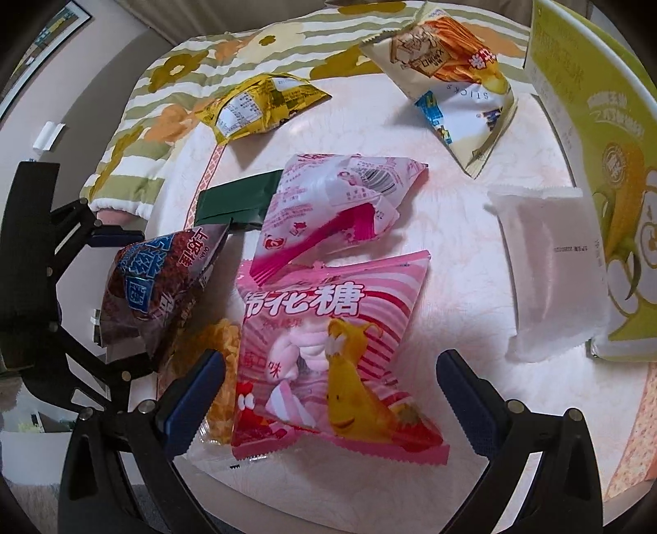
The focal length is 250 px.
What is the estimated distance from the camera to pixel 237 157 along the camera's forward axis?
21.7 centimetres

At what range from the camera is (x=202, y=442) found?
164 mm

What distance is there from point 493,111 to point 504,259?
0.105 m

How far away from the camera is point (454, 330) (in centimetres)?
13.4

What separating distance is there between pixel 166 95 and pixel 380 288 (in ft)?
3.495

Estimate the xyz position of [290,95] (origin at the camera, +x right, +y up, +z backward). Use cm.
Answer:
(-3.6, 17.6, -18.8)

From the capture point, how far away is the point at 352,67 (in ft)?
1.470

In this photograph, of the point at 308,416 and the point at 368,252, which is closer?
the point at 308,416

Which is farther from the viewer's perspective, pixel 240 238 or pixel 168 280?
pixel 240 238

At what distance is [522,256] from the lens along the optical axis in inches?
4.57

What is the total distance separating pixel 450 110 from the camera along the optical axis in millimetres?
138

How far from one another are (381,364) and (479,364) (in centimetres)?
7.4

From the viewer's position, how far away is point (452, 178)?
6.03 inches

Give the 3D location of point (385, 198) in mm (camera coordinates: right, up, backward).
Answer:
(28, 41, -118)

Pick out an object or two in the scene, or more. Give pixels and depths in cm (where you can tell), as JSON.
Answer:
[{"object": "white packet", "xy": [546, 267]}, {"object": "green snack box", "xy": [596, 123]}, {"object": "gold bag", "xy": [259, 105], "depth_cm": 18.1}, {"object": "pale pink bag", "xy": [333, 206], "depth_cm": 11.3}, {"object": "pink marshmallow bag", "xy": [329, 349], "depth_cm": 9.1}]

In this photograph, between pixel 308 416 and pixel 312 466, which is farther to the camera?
pixel 312 466

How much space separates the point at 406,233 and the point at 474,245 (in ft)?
0.152

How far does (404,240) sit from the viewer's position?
0.155m
